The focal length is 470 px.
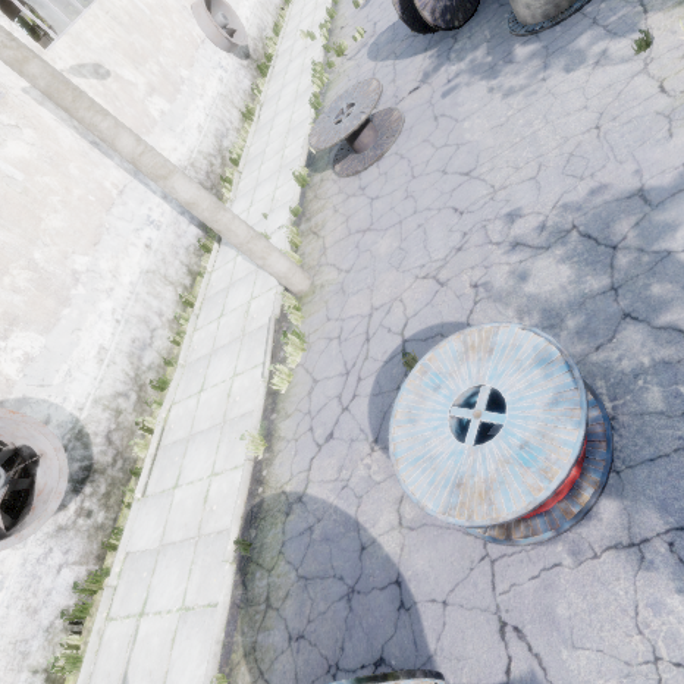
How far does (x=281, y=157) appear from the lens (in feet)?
46.2

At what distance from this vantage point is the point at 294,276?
362 inches

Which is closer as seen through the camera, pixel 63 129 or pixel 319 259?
pixel 319 259

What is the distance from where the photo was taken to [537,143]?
7.12 metres

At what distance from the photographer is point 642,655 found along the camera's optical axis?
351 cm

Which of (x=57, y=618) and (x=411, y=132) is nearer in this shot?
(x=57, y=618)

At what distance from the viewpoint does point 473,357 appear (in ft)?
16.0

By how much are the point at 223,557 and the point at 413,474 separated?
375 centimetres

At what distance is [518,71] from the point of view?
8.42 meters

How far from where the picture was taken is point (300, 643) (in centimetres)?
565

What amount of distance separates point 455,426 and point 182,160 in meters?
13.2

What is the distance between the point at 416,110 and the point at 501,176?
12.9 feet

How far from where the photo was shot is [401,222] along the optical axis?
8483 millimetres

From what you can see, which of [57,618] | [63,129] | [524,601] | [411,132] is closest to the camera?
[524,601]

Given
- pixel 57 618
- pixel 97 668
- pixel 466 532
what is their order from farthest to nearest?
pixel 57 618 > pixel 97 668 > pixel 466 532

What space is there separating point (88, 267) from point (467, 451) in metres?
9.95

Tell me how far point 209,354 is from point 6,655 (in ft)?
19.0

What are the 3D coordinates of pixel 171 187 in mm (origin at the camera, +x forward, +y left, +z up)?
(7683, 2654, 2454)

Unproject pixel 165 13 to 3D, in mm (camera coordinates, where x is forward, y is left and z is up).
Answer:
(16572, 5971, 11264)

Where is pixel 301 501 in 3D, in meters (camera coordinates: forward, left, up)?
(6.75, 0.53, -2.23)

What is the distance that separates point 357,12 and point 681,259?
16301 mm

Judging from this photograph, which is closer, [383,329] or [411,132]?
[383,329]

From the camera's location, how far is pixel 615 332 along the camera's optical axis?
4850mm
